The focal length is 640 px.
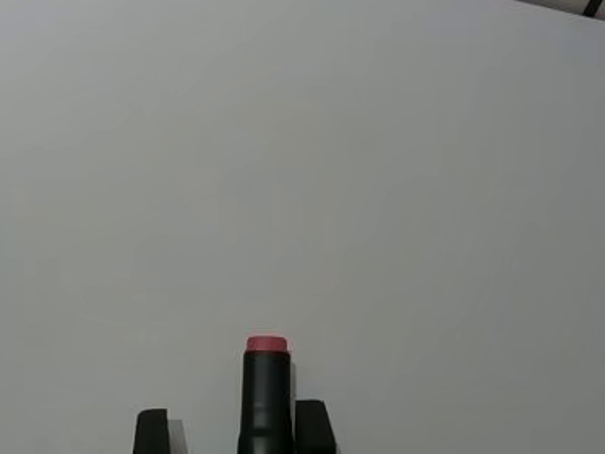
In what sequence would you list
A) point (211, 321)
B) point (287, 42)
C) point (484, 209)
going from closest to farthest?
point (211, 321)
point (484, 209)
point (287, 42)

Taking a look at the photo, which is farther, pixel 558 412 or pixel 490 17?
pixel 490 17

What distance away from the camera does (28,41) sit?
263 mm

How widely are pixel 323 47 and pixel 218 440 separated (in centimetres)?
16.1

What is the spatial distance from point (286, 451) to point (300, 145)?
0.12 m

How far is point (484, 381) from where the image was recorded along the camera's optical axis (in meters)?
0.21

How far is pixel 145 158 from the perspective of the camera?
237 millimetres

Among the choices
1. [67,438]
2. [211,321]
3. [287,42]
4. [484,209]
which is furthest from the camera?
[287,42]

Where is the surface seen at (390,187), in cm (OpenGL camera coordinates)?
(3.1, 1.4, -23.6)

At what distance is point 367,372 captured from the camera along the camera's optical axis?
0.674 feet

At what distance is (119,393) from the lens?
0.20 meters

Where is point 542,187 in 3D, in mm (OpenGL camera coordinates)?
(84, 14, -240)

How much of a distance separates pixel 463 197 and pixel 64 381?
151 mm

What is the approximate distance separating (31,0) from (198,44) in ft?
0.27

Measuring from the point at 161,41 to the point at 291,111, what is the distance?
6.6 centimetres

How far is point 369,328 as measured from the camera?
21.2 cm

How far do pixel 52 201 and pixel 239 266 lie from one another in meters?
0.07

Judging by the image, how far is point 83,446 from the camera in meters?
0.19

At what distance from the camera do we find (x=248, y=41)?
267 mm

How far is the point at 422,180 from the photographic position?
0.782 ft

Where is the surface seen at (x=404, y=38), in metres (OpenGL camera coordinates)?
(0.041, 0.077, -0.270)

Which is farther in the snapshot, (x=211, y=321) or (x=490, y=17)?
(x=490, y=17)

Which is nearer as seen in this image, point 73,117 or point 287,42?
point 73,117
